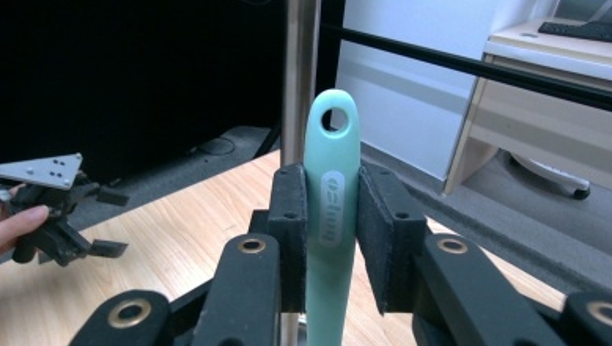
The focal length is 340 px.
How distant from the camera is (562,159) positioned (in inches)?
49.23

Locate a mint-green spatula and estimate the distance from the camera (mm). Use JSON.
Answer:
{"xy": [331, 217], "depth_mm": 107}

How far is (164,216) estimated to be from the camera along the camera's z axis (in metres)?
0.597

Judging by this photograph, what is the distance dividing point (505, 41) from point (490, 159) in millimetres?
857

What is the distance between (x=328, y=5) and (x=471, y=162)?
3.334 ft

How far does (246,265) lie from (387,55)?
1.687m

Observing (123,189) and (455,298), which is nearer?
(455,298)

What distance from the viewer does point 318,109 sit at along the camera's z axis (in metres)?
0.096

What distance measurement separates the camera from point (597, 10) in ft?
5.037

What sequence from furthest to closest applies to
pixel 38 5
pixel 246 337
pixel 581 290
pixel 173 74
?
pixel 173 74, pixel 581 290, pixel 38 5, pixel 246 337

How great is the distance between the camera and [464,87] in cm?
139.1

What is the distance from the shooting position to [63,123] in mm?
1311

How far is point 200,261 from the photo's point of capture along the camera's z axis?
0.516 m

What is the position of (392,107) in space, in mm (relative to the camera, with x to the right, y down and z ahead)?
(426, -322, 1687)

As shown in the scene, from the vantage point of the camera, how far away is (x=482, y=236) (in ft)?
4.670

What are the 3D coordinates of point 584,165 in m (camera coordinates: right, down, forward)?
(0.981, -0.025, 1.208)

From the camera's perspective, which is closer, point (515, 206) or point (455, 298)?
point (455, 298)

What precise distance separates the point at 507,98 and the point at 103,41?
1562 mm
